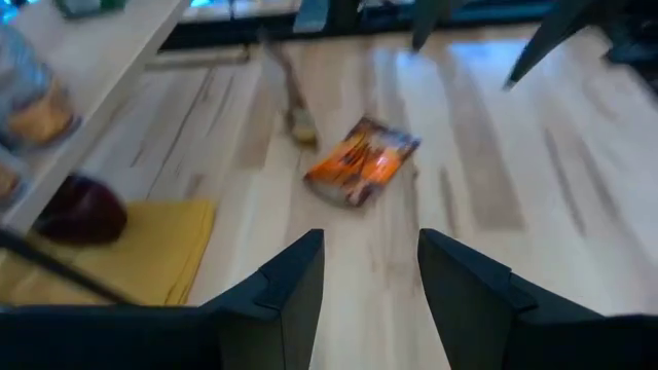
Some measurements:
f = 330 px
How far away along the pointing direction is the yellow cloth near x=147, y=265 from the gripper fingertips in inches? 6.8
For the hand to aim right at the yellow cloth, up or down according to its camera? down
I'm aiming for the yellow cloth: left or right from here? left
